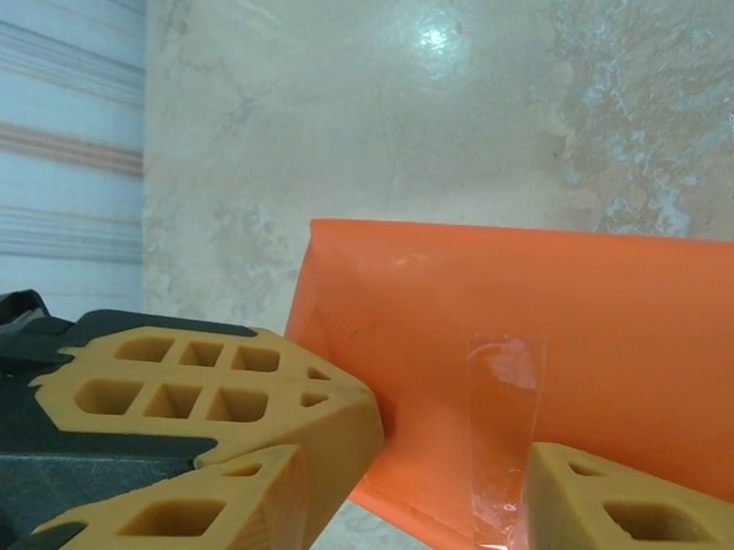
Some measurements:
In the image, to point at the orange sheet seen at (x=666, y=358), up or down for the end effector? Use a full sentence. -> The gripper, to aim squarely at the orange sheet seen at (x=666, y=358), must move in the image up.
The orange sheet seen at (x=666, y=358) sideways from the fingers: how far? No need to be exact. Use a full sentence. -> Laterally, the orange sheet seen at (x=666, y=358) lies away from the gripper tips by 0.04 meters to the right.
